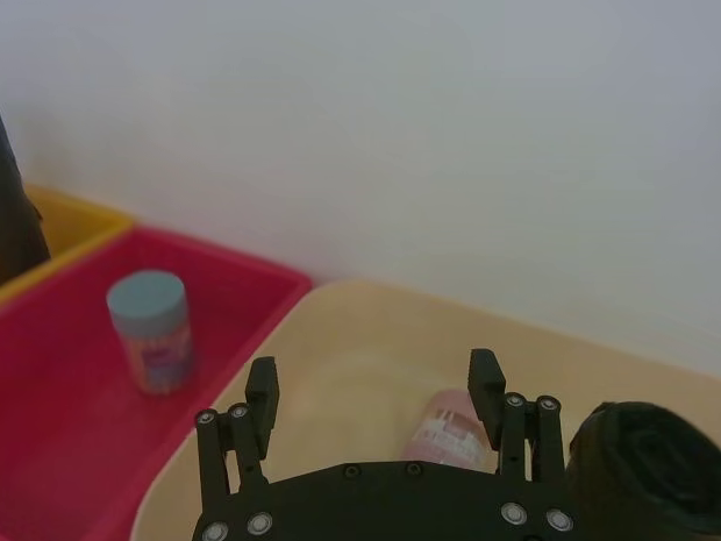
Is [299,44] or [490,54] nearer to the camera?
[490,54]

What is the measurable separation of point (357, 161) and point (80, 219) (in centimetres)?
27.5

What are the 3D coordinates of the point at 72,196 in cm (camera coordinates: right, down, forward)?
(-27.3, -7.1, 42.8)

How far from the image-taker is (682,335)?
11.57 inches

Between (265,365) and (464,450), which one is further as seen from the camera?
(464,450)

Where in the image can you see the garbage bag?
(651, 479)

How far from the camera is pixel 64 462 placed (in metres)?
0.287

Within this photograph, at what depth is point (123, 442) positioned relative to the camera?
300 mm

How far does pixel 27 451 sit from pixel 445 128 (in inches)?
13.17

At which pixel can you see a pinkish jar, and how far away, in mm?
[448,428], 330 mm

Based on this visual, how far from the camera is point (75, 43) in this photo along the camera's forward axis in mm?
343

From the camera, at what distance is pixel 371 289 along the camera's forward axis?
345 millimetres

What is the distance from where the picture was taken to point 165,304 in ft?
0.975

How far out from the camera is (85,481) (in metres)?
0.280

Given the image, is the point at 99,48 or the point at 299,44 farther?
the point at 99,48

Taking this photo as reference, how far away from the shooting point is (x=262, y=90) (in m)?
0.308

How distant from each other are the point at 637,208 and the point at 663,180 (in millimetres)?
20

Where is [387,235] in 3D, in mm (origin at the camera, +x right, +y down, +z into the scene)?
(20, -25, 334)

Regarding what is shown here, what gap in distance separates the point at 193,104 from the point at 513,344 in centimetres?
29.1
